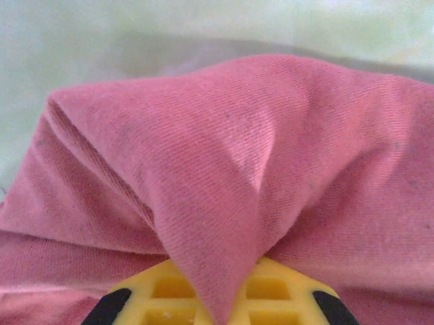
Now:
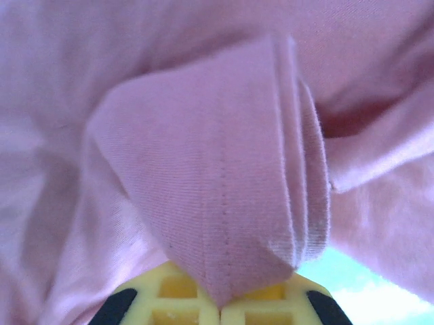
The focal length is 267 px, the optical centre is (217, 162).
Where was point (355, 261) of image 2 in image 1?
out of view
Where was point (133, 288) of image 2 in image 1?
on the gripper
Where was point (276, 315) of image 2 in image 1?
on the gripper
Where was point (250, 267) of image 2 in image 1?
moved
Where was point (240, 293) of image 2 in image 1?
on the gripper
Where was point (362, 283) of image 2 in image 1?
out of view
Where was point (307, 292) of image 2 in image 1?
on the gripper
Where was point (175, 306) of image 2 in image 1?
on the gripper
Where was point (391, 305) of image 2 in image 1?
out of view
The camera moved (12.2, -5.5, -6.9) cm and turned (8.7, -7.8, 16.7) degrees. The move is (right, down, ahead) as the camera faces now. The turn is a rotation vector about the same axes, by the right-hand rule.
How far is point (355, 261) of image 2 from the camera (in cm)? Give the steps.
Match in image 1: out of view, so can't triangulate
Depth ≈ 12.3 cm
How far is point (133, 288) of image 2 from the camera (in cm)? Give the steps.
Match in image 1: it moves with the camera, so can't triangulate
Depth ≈ 6.4 cm
